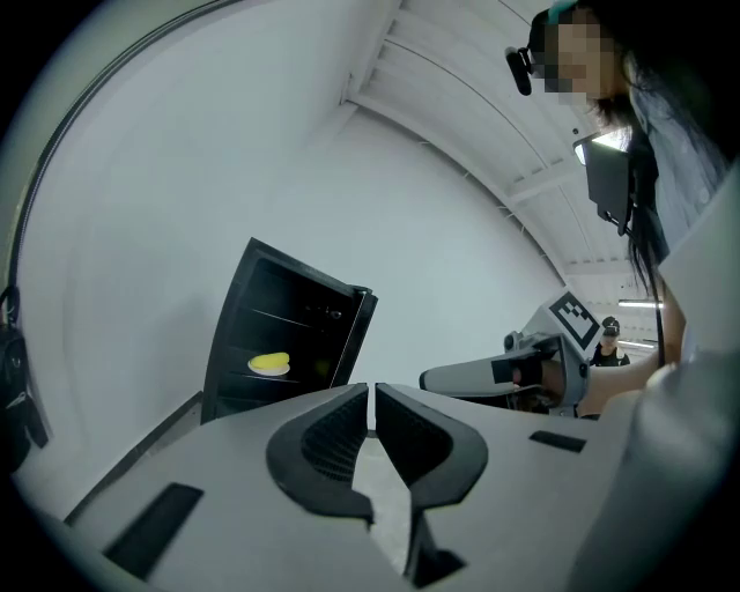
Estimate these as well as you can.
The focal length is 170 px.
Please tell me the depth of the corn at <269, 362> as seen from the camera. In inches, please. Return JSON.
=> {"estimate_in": 21.3}
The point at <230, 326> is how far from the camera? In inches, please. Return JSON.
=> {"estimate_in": 13.7}
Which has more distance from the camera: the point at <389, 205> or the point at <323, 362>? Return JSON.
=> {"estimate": "point at <389, 205>"}
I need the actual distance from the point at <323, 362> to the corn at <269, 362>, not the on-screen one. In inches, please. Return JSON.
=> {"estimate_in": 7.5}
